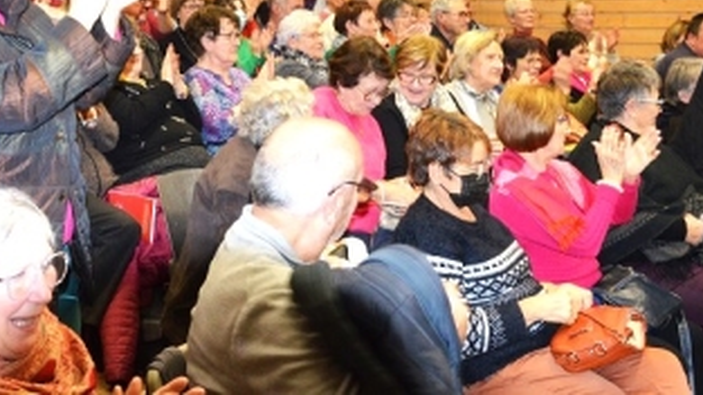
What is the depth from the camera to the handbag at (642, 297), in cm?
288.5
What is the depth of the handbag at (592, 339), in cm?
241.8
